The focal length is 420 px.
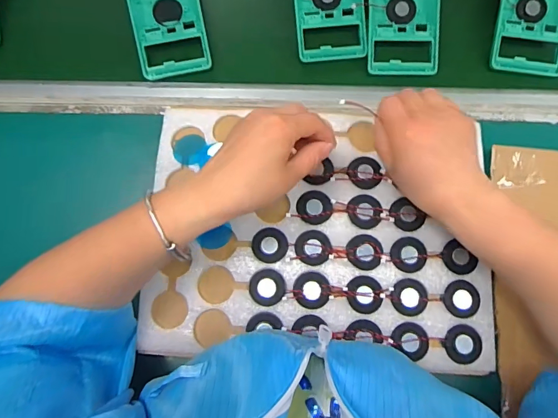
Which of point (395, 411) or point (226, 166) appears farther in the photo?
point (226, 166)

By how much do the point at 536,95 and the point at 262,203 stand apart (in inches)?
15.11

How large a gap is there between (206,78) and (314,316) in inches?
12.18

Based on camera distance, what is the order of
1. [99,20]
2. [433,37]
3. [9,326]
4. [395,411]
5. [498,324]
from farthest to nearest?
[99,20]
[433,37]
[498,324]
[9,326]
[395,411]

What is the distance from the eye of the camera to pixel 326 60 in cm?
49.6

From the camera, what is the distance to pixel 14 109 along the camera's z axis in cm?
49.2

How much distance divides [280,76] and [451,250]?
283 mm

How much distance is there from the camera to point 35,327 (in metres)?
0.30

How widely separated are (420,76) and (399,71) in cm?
2.6

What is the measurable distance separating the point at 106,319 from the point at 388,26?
432mm

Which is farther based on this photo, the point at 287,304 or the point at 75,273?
the point at 287,304

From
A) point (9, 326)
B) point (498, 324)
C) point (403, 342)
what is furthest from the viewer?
point (498, 324)

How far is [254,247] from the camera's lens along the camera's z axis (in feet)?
1.30

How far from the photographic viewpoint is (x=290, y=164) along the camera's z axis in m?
0.32

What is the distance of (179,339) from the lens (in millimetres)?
386

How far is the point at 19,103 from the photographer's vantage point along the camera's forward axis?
0.50 metres

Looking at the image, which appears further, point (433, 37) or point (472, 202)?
point (433, 37)

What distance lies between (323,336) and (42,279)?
0.22 m

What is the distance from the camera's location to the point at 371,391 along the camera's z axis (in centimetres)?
28.1

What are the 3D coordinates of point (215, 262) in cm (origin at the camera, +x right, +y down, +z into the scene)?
(-6.1, 5.1, 39.7)

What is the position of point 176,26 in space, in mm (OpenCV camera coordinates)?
(-123, -219, 502)

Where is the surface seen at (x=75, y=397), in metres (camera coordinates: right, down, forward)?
(-0.143, 0.133, 0.295)

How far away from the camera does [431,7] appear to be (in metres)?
0.49
